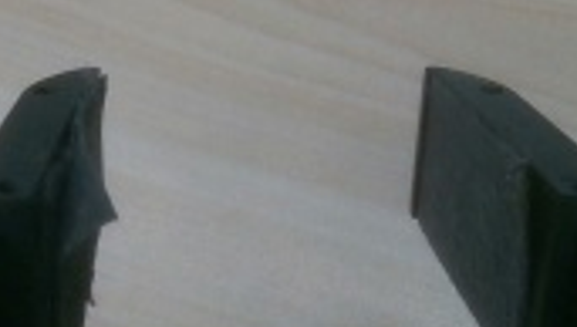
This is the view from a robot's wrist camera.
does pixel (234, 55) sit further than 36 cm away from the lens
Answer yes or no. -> No.
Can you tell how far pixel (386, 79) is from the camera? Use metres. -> 0.172 m.
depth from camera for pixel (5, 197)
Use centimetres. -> 6.9 cm.
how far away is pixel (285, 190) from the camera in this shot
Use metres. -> 0.160 m.
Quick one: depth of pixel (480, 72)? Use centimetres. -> 17.2 cm.
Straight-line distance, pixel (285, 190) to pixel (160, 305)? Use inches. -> 1.4 in.
